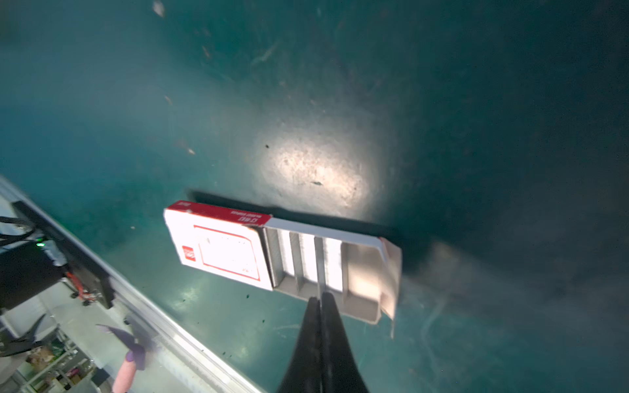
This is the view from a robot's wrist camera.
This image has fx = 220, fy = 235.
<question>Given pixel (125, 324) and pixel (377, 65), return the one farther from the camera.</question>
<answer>pixel (125, 324)</answer>
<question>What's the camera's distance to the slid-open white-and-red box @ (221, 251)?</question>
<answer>122mm</answer>
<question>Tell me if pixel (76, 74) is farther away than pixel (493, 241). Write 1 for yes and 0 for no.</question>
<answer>1</answer>
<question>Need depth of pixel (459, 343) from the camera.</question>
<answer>96mm</answer>
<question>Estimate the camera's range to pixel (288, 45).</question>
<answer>81mm</answer>
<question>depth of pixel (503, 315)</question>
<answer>83mm</answer>
